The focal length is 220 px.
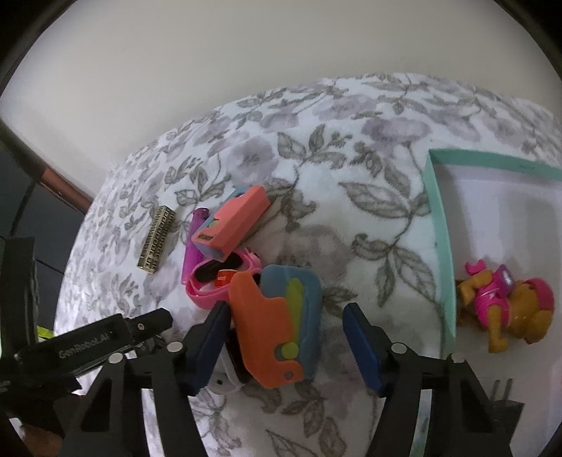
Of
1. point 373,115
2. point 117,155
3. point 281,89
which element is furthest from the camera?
point 117,155

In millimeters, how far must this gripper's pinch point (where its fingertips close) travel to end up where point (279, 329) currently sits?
20

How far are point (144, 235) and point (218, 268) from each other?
17.3 centimetres

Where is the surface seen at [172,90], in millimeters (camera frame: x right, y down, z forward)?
(-238, -334, 322)

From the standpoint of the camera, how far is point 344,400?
0.341 feet

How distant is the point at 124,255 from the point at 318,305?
29.2 centimetres

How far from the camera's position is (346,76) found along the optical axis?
0.781 ft

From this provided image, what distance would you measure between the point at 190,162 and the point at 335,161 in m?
0.21

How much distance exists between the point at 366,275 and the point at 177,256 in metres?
0.18

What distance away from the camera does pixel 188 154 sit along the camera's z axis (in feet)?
0.96

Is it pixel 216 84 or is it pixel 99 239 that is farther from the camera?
pixel 99 239

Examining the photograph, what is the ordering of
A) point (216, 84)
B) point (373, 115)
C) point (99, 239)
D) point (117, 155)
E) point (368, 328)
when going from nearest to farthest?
point (368, 328)
point (373, 115)
point (216, 84)
point (99, 239)
point (117, 155)

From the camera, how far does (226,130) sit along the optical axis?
279mm

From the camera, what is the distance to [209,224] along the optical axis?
16.1 cm

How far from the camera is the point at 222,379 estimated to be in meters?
0.12

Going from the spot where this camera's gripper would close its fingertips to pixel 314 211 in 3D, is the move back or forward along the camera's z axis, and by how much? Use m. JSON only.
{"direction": "forward", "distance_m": 0.036}

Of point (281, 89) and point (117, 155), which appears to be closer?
point (281, 89)

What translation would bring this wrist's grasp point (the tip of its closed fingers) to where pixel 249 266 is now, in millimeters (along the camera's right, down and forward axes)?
(-26, -23, 19)

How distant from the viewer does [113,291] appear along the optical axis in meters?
0.24

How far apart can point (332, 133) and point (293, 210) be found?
0.10 m

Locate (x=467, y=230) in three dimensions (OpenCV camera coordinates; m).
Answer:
(0.127, -0.012, 0.110)

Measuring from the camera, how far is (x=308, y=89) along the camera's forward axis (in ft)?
0.82

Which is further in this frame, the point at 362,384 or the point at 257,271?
the point at 257,271

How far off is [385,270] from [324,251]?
0.146 feet

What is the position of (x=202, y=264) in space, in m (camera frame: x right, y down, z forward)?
(-0.065, 0.013, 0.162)

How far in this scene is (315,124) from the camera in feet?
0.67

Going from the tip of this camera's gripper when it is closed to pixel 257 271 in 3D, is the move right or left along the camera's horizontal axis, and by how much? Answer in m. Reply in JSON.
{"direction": "left", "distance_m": 0.019}
